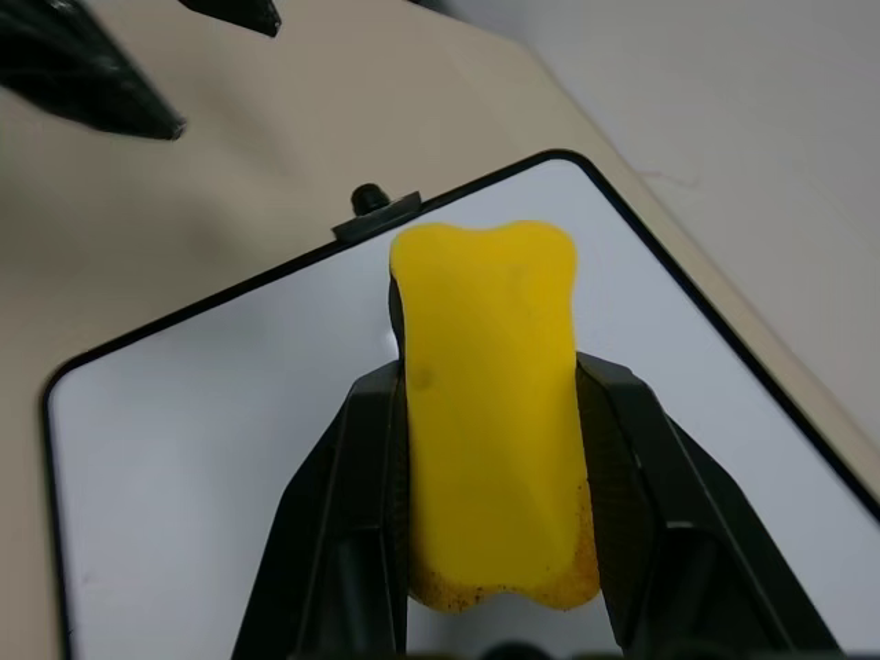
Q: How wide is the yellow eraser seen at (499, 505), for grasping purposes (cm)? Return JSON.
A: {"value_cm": 2.7}
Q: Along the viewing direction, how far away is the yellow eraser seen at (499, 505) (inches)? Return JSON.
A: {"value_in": 3.2}
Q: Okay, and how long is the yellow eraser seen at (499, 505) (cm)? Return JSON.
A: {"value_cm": 6.1}
